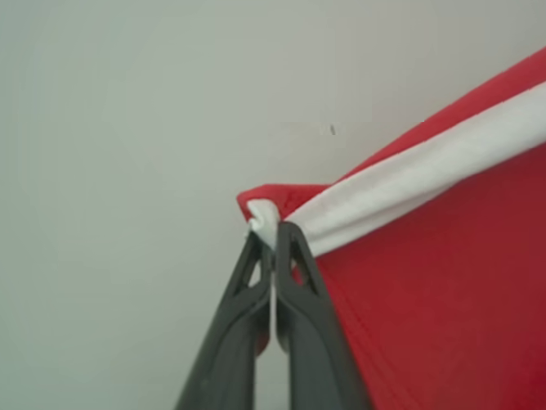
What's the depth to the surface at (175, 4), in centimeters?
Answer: 29.3
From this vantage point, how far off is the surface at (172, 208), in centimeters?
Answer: 32.5
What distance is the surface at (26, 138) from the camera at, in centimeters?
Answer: 26.9
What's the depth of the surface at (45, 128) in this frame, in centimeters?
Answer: 27.6
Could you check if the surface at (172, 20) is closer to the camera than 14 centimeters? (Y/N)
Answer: N
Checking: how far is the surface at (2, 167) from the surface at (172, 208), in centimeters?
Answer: 12.2
